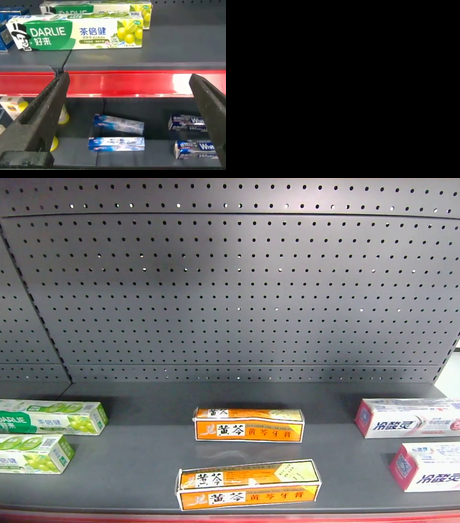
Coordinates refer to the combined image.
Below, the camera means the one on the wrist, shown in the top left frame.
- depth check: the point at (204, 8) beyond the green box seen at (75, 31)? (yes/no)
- Yes
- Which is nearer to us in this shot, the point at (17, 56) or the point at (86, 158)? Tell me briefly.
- It looks like the point at (17, 56) is nearer.
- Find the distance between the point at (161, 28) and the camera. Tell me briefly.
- The camera is 0.33 m from the point at (161, 28).
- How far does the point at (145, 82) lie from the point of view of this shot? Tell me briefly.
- Roughly 0.23 m.
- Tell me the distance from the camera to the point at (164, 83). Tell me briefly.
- 0.22 m or so.
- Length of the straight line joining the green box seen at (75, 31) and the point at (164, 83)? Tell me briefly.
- About 0.16 m apart.
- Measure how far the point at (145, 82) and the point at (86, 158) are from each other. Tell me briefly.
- Straight line: 0.44 m.
